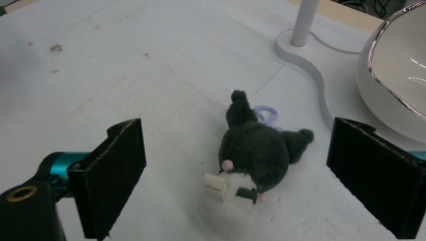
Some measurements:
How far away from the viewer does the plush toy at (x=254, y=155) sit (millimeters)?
173 millimetres
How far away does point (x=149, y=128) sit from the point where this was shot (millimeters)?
253 millimetres
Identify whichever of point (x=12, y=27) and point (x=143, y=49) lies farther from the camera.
Point (x=12, y=27)
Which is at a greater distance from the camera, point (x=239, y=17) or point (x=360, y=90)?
Point (x=239, y=17)
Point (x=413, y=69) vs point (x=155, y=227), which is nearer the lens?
Point (x=155, y=227)
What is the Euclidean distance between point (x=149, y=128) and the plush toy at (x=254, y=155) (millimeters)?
135 millimetres
